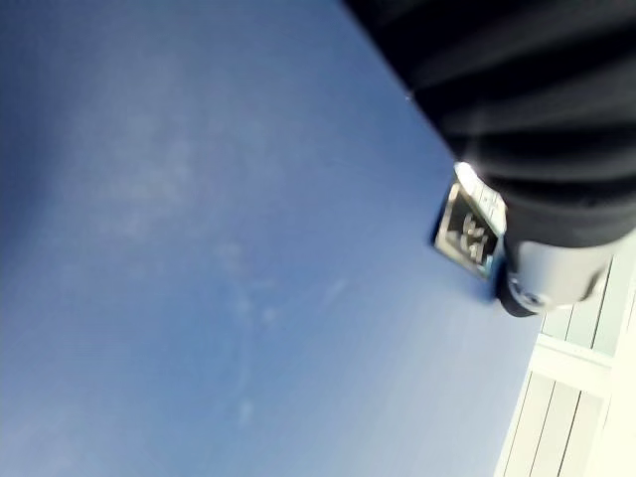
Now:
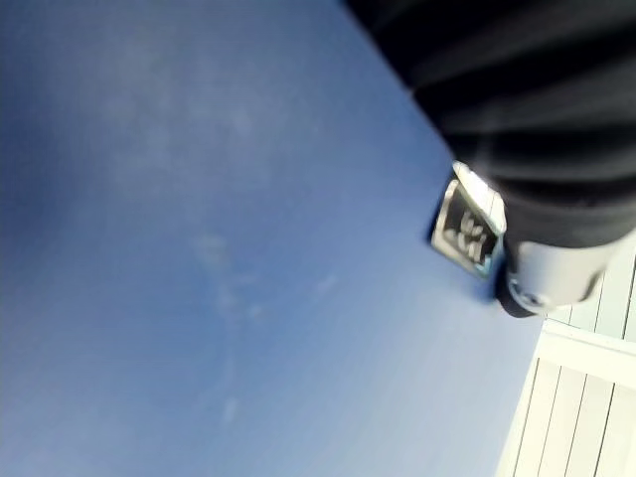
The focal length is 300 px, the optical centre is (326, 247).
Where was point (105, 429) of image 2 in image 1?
out of view
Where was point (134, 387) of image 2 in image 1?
out of view
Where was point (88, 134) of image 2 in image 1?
out of view
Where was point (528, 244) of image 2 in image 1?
on the gripper
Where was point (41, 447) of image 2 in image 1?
out of view
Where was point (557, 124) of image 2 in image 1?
on the gripper
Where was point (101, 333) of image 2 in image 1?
out of view
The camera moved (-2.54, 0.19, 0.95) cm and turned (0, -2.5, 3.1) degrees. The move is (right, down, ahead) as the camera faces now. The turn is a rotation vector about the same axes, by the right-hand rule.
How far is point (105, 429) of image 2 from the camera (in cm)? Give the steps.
Same point in image 1: out of view, so can't triangulate
Depth by eye ≈ 3.9 cm
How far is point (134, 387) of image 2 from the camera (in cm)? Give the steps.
Same point in image 1: out of view, so can't triangulate
Depth by eye ≈ 4.0 cm
